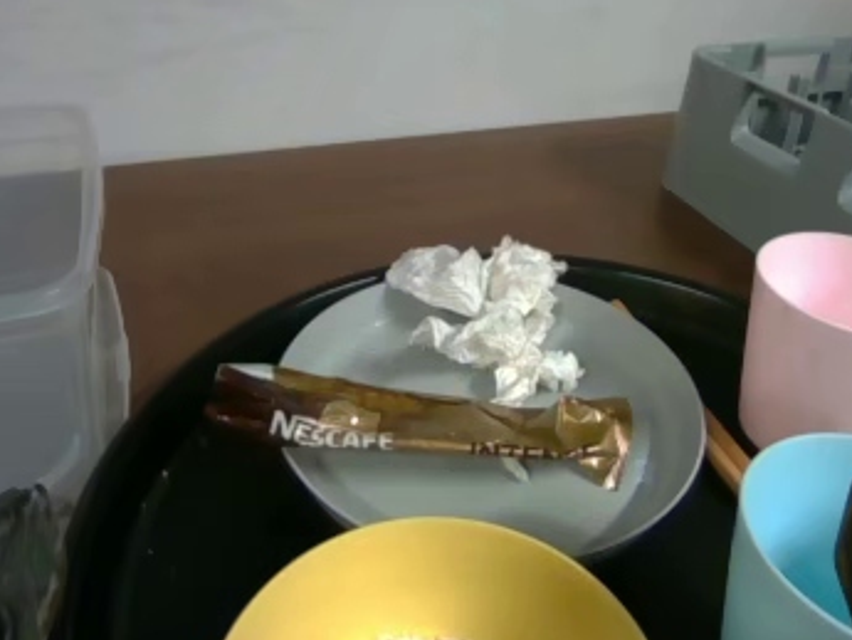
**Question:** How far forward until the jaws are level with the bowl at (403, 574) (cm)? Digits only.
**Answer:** 11.3

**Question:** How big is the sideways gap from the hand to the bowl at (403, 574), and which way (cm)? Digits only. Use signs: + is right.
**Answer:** -1.6

